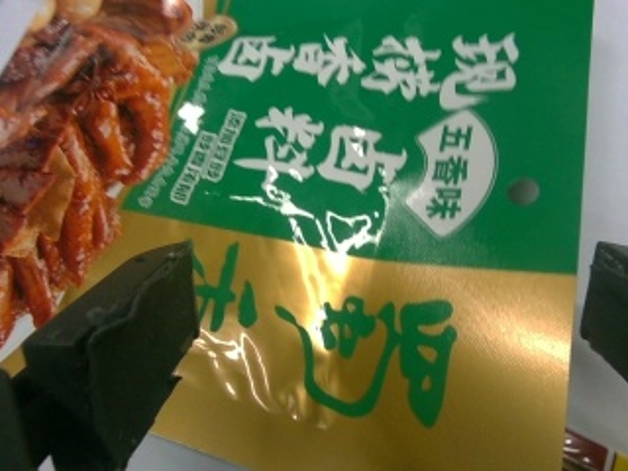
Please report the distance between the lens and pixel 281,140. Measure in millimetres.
About 136mm.
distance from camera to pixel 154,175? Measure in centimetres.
Looks like 14.4cm.
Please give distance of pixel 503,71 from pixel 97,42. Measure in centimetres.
They're about 16.0cm apart.
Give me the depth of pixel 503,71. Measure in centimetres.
It's 12.1cm away.
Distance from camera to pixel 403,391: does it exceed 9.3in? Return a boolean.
false
